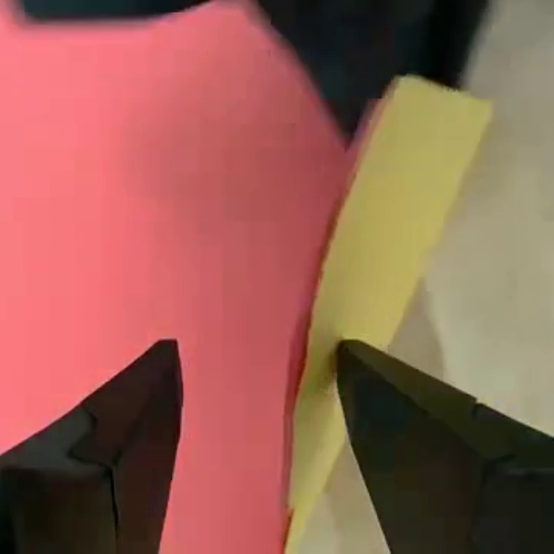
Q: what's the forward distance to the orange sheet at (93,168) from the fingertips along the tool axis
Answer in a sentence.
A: In the pointing direction, the distance still to close between the jaws and the orange sheet at (93,168) is 10 cm.
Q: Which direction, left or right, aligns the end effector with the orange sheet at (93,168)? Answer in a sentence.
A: Aligning the TCP with the orange sheet at (93,168) requires a shift to the left.
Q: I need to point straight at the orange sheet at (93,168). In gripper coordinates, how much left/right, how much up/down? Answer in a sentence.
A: The in-plane displacement from the gripper axis to the orange sheet at (93,168) amounts to 6 cm to the left and 3 cm up.
